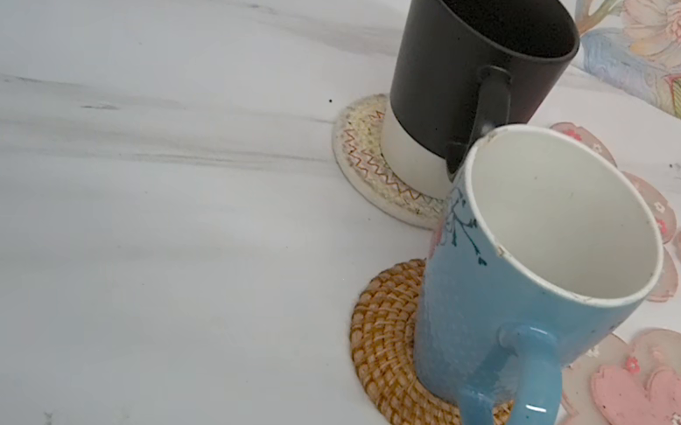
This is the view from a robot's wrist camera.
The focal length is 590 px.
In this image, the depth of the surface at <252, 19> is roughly 425mm.
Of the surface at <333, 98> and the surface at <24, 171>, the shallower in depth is the surface at <24, 171>.
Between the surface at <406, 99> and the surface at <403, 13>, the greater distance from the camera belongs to the surface at <403, 13>.
